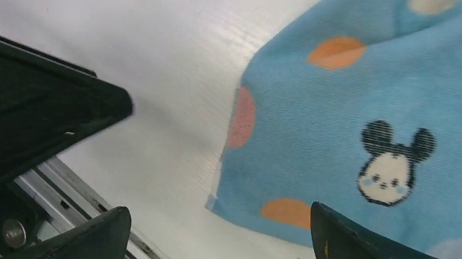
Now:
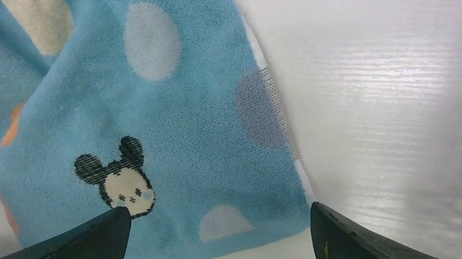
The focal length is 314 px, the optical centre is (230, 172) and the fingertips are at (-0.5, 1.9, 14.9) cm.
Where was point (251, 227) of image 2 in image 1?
out of view
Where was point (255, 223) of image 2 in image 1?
out of view
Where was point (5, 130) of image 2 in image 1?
[307, 49]
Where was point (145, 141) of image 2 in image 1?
[442, 145]
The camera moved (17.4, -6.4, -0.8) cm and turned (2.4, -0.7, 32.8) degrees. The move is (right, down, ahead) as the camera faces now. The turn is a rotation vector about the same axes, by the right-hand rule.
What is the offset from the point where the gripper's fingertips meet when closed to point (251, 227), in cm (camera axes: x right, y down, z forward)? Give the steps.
Match in image 1: out of view, so can't triangulate
Depth by eye ~ 21.3 cm
Right of the camera = (x - centre x) * depth / focal length = (251 - 230) * 21.3 / 314 = 1.4 cm
Down from the camera = (y - centre y) * depth / focal length = (227 - 172) * 21.3 / 314 = 3.7 cm
From the fingertips = (right, down, depth) - fingertips = (1.4, 3.7, 21.3) - (-0.5, 1.9, 14.9) = (1.9, 1.8, 6.4) cm
If I closed now, would that point be between the fingertips? no
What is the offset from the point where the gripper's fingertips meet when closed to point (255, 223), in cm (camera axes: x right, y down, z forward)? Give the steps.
Match in image 1: out of view, so can't triangulate
Depth by eye ~ 21.1 cm
Right of the camera = (x - centre x) * depth / focal length = (255 - 230) * 21.1 / 314 = 1.7 cm
Down from the camera = (y - centre y) * depth / focal length = (223 - 172) * 21.1 / 314 = 3.4 cm
From the fingertips = (right, down, depth) - fingertips = (1.7, 3.4, 21.1) - (-0.5, 1.9, 14.9) = (2.2, 1.5, 6.2) cm
If I closed now, would that point be between the fingertips? no
